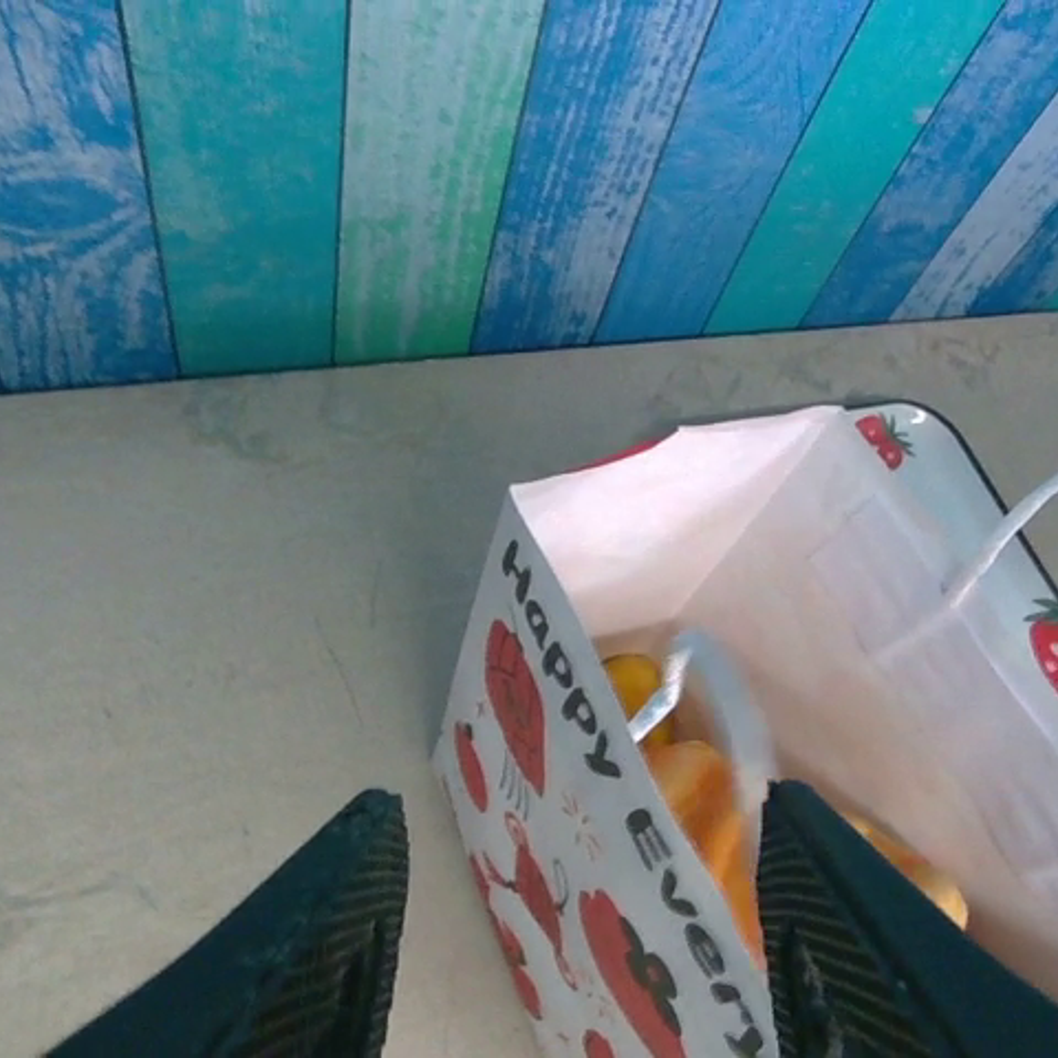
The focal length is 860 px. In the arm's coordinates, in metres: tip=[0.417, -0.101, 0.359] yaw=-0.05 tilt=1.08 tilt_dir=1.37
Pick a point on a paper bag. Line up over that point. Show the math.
Paper bag: at (569, 823)
Going straight down, the gripper lands at: (378, 1032)
Gap right in the picture ≈ 0.036 m
Gap up in the picture ≈ 0.041 m
Picture right, in the arm's axes = (cos(yaw), sin(yaw)) = (cos(-0.05), sin(-0.05)) = (0.999, -0.050)
Picture up, in the arm's axes = (-sin(yaw), cos(yaw)) = (0.050, 0.999)
Move = gap right · picture right + gap up · picture up = 0.036 · (0.999, -0.050) + 0.041 · (0.050, 0.999) = (0.038, 0.039) m
New position = tip + move = (0.417, -0.101) + (0.038, 0.039) = (0.455, -0.062) m
Distance to move = √(0.038² + 0.039²) = 0.054 m
Lined up before the move (within 0.02 m)? 0.054 ≥ 0.02, so no
